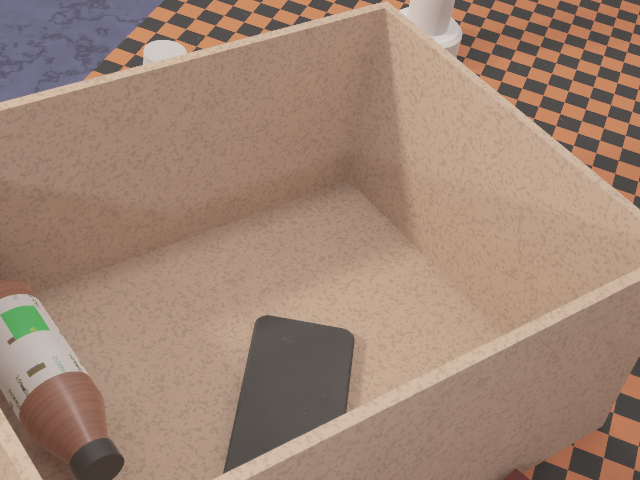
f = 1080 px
| point-to-point distance the bottle located at 52,387–pixel 319,370 (cm) | 18.5 |
| distance from camera to pixel 244,195 (cm) | 83.9 |
| distance camera to the bottle located at 52,387 (cm) | 65.1 |
| spatial distance pixel 79,181 to pixel 244,195 (cm) | 15.4 |
| pixel 430,359 minus pixel 572,357 depth (cm) | 14.3 |
